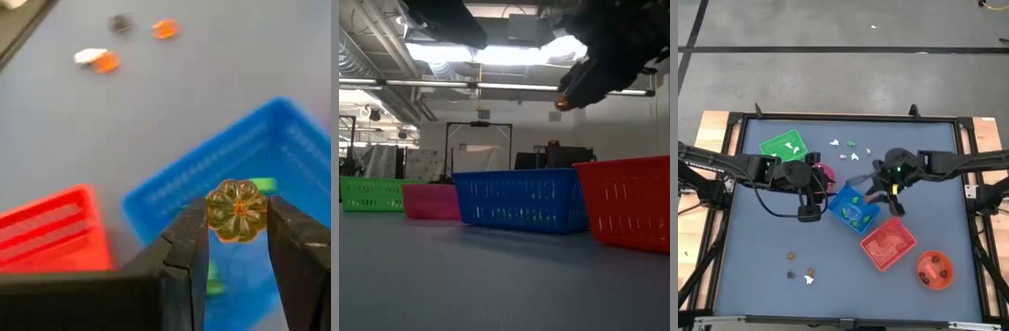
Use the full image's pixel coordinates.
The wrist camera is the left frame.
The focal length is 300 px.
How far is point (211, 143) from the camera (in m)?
0.226
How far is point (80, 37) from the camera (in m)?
0.383
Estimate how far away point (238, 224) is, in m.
0.103
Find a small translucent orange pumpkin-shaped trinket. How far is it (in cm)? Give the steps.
Pixel: (235, 210)
Edge pixels: (237, 180), (237, 242)
Span in the image = 242 - 180 = 62 px
True span: about 2.1 cm
Depth = focal length * true span / span in the image = 300 * 2.1 / 62 = 10.2 cm
